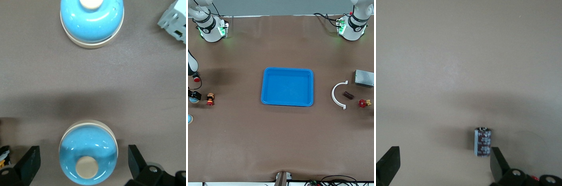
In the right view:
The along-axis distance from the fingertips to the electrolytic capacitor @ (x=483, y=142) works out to 103 millimetres.
